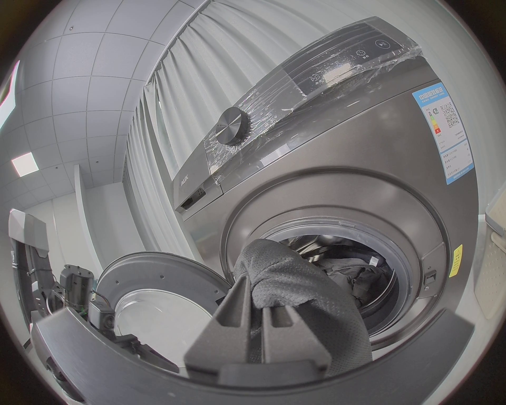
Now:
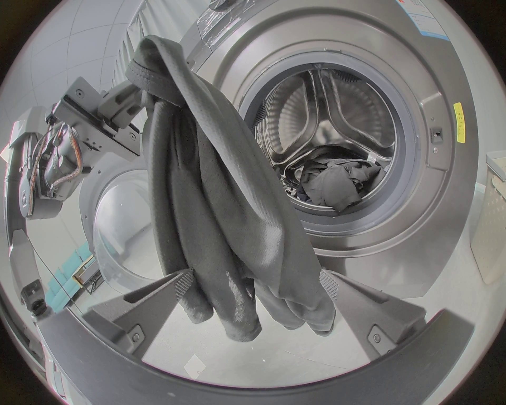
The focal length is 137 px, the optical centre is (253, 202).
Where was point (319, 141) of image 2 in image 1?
[324, 240]
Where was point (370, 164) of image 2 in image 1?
[372, 268]
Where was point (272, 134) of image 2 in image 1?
hidden
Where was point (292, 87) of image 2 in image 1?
hidden
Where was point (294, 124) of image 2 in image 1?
hidden
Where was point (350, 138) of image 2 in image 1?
hidden
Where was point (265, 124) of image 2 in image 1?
hidden
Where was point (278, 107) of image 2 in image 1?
hidden
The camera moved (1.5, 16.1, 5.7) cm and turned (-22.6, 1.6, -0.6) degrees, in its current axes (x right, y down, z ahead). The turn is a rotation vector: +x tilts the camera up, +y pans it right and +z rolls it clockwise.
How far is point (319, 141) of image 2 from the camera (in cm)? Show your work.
Match in image 1: (324, 240)
Lens distortion: too large to triangulate
Estimated depth ≈ 41.3 cm
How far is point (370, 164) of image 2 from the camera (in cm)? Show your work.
Match in image 1: (372, 268)
Lens distortion: too large to triangulate
Estimated depth ≈ 27.3 cm
